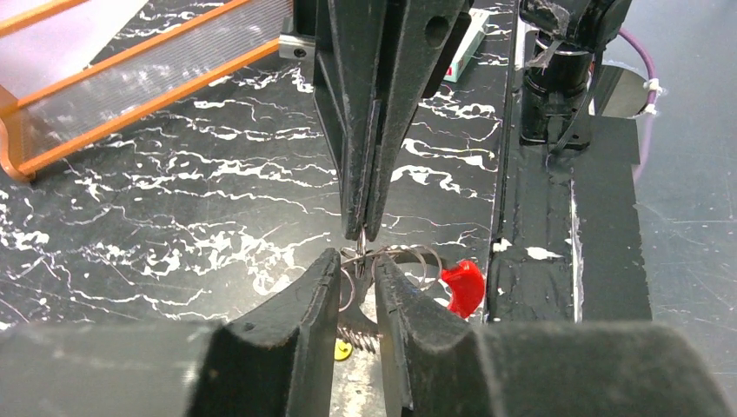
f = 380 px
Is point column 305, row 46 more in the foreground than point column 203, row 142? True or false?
true

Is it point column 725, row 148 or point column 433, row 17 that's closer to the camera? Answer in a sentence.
I'd say point column 433, row 17.

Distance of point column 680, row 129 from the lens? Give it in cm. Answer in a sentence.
I'd say 38.8cm.

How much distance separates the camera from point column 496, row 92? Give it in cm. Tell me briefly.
Roughly 45.8cm.

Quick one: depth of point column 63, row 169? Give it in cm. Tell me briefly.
Close to 51.0cm.

